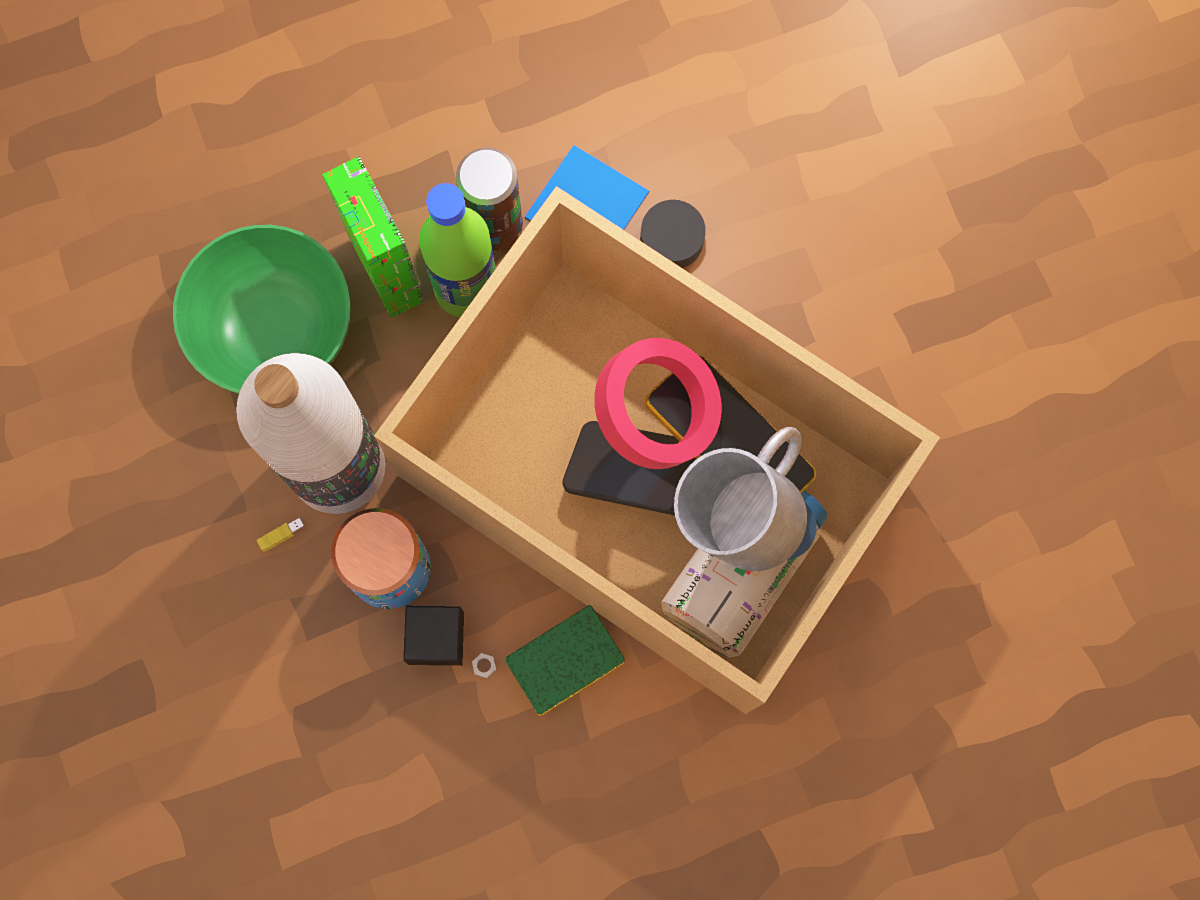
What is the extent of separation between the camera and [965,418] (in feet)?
5.12

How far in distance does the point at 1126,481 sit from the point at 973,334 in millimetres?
192

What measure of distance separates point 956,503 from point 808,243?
279mm

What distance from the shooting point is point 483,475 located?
1.54 meters

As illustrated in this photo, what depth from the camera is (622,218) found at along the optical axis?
5.233 feet

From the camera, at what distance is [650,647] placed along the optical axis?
1.50 meters

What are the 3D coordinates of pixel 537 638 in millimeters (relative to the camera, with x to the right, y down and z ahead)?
(-55, 165, 1492)

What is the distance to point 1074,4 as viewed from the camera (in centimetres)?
164.5

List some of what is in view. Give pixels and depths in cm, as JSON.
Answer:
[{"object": "box", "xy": [374, 236], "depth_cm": 141.4}, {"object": "bowl", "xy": [259, 303], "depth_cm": 157.6}]

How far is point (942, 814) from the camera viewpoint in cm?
148.8

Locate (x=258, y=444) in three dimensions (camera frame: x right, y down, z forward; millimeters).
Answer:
(-262, -4, 1306)

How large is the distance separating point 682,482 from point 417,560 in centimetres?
23.8

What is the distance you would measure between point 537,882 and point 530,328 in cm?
49.8

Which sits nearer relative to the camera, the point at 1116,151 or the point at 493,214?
the point at 493,214

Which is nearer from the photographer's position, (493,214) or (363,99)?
(493,214)

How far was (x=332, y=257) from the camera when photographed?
1522 mm

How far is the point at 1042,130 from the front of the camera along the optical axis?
5.310 feet

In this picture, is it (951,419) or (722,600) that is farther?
(951,419)
